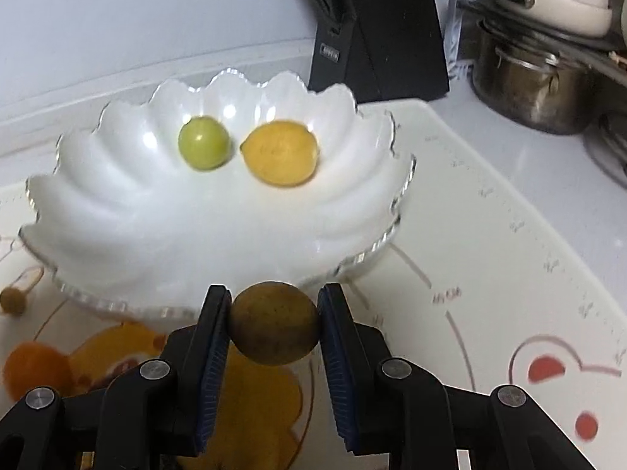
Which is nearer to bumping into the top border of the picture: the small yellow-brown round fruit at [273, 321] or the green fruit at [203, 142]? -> The green fruit.
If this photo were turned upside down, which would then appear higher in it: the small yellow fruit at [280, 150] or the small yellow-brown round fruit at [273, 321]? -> The small yellow-brown round fruit.
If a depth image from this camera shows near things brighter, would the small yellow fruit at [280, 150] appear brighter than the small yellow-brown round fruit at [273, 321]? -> No.
